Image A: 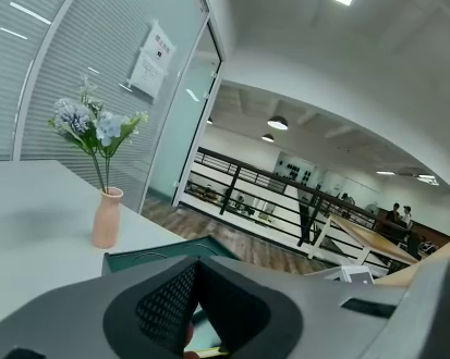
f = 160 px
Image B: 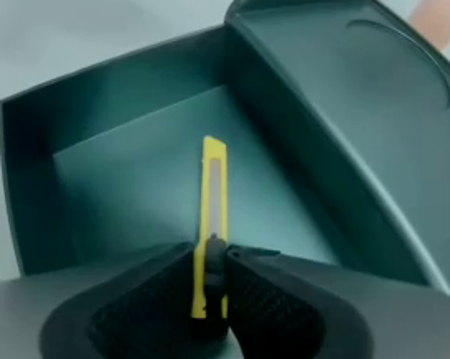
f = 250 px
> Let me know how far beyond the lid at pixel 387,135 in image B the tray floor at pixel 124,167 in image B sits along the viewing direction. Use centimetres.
4.4cm
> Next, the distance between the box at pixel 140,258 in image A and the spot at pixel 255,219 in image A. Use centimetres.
296.8cm
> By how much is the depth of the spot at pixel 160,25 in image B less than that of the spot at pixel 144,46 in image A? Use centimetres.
57.0cm
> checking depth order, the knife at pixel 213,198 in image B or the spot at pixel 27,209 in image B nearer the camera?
the spot at pixel 27,209 in image B
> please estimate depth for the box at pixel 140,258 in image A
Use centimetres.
23.7cm
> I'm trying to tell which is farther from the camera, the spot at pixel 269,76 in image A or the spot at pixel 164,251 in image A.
the spot at pixel 269,76 in image A
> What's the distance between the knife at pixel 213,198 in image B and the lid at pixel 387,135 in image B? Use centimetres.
9.4cm
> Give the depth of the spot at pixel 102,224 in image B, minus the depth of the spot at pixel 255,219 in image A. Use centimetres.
-292.0cm
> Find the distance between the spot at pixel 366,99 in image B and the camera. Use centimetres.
11.1cm
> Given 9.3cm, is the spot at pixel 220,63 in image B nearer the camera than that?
no
